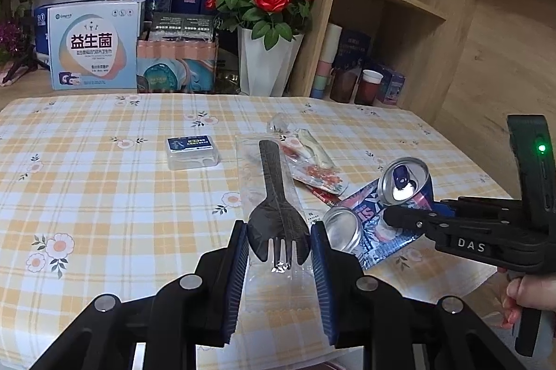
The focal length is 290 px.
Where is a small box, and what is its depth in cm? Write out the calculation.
Pixel: (186, 152)
Endpoints: (167, 154), (217, 150)
Span in pixels = √((217 - 167)² + (154 - 150)²) = 50 px
Real span ≈ 7.7 cm
Depth = focal length · real span / span in pixels = 290 · 7.7 / 50 = 44.7 cm
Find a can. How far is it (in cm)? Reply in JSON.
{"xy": [403, 179], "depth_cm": 25.3}
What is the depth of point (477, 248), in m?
0.15
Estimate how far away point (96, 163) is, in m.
0.39
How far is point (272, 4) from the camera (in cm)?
55.0
